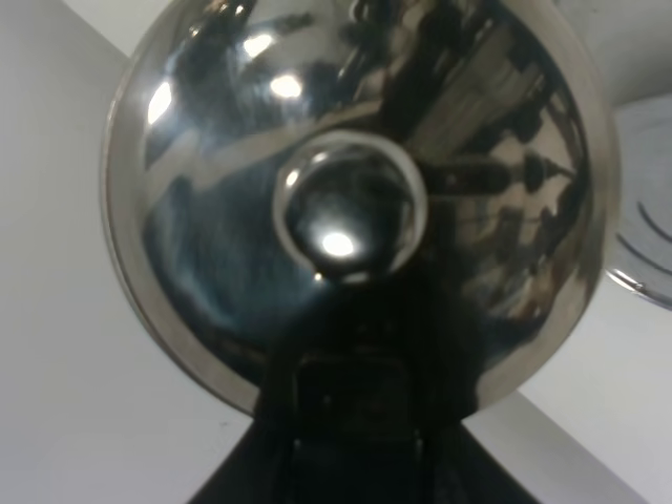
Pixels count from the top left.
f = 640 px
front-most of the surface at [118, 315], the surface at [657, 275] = surface at [657, 275]
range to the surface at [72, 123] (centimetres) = 37.3
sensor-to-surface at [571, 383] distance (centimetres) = 36.6
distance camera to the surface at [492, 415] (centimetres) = 40.6
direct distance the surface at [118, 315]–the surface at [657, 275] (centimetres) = 27.1
